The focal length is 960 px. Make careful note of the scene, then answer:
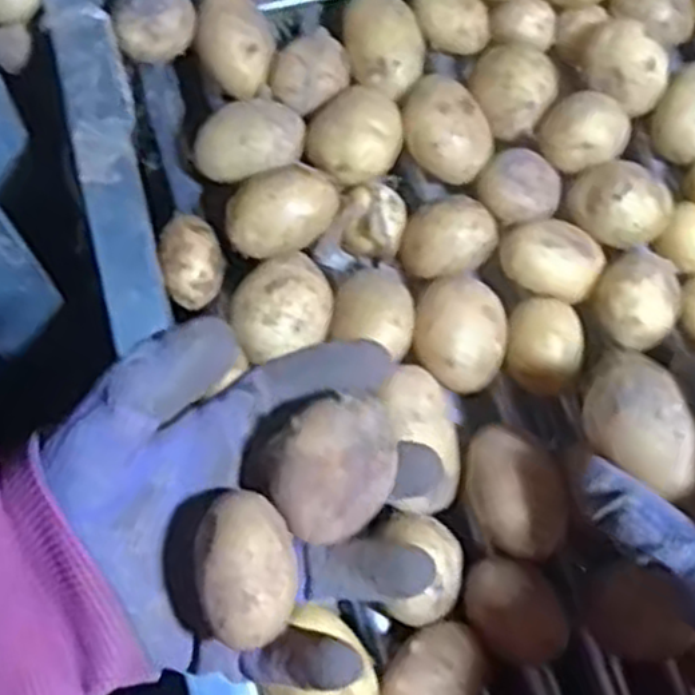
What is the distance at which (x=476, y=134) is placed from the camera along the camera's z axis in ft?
1.550

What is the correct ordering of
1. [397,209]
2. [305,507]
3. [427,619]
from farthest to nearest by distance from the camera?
[397,209]
[427,619]
[305,507]

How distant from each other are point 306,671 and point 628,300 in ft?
0.756

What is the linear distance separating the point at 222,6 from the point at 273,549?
11.49 inches

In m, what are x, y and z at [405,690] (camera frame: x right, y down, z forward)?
(0.021, 0.132, 0.411)

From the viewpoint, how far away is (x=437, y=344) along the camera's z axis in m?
0.443

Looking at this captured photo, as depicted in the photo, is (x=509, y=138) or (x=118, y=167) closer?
(x=118, y=167)

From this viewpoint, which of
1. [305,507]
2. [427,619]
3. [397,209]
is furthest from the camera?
[397,209]

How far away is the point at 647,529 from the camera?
365 millimetres

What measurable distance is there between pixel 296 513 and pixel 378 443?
3.5 cm

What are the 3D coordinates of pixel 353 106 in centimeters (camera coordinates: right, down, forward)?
(0.3, -11.8, 45.8)

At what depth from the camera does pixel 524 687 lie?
17.68 inches

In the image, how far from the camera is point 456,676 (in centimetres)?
41.0

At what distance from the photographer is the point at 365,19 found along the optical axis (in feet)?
1.597

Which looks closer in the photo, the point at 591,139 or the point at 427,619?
the point at 427,619

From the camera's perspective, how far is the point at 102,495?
0.298 meters

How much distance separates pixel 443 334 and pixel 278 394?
0.407 ft

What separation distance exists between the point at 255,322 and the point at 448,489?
0.367ft

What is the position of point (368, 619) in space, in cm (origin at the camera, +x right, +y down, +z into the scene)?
(0.7, 11.5, 44.8)

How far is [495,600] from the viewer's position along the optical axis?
0.433 meters

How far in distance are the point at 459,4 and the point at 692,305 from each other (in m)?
0.192

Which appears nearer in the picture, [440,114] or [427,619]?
[427,619]

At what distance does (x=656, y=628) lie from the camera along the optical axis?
0.433m
